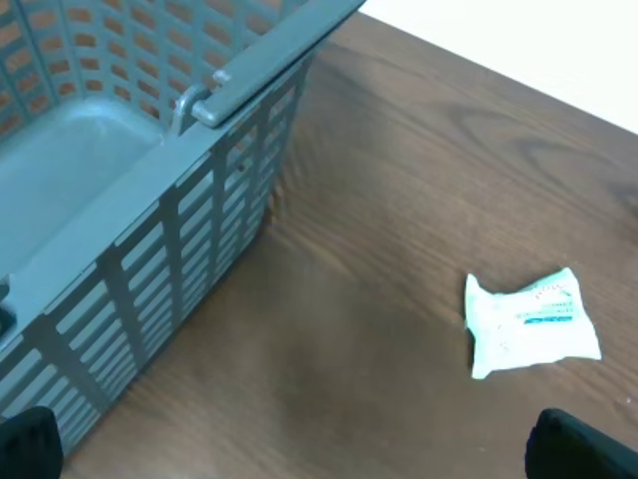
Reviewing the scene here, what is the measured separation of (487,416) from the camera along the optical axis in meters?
0.427

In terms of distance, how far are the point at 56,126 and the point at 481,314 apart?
0.422 metres

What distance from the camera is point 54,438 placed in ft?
0.304

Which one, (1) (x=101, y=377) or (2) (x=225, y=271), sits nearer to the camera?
(1) (x=101, y=377)

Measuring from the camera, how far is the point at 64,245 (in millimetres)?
153

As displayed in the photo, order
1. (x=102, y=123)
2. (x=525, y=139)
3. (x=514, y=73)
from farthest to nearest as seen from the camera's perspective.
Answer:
(x=514, y=73), (x=525, y=139), (x=102, y=123)

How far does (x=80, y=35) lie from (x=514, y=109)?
1.541 ft

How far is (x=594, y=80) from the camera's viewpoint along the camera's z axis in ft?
1.989

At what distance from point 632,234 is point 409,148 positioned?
0.802 ft

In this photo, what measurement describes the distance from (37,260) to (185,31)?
285 mm

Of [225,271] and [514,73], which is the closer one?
[225,271]

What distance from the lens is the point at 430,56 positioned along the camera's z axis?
2.104 feet

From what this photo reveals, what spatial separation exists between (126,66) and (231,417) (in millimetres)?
312

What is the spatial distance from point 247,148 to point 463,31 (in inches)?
18.36

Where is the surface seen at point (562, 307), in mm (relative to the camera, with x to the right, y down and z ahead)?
(207, 59, 449)

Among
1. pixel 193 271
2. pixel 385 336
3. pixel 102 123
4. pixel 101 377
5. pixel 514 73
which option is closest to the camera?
pixel 101 377

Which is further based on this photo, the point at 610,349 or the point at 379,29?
the point at 379,29

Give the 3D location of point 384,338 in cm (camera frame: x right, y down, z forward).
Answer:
(5.5, 8.5, 44.7)

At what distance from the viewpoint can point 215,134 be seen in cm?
18.5

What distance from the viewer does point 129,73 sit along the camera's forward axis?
45.2cm

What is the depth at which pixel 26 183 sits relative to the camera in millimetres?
443

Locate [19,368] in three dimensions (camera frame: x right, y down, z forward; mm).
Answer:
(-113, 49, 187)

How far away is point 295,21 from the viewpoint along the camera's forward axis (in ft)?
0.699
